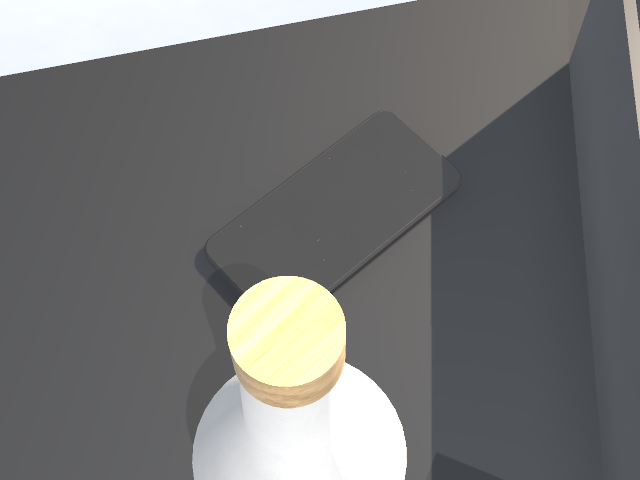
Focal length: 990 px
Looking through the camera, the spot at 559,231 is about 60.1 cm away.
The spot at 213,174 is at a depth of 62.2 cm.
The actual distance between the spot at 339,197 and the spot at 278,312 is close to 35.7 cm.
The vector from the spot at 170,187 to the spot at 213,174 has a length of 2.8 cm.
Between the spot at 339,197 and the spot at 278,312, the one closer to the camera is the spot at 278,312.
The straight-line distance between the spot at 283,235 and the spot at 407,214 is 7.6 cm.
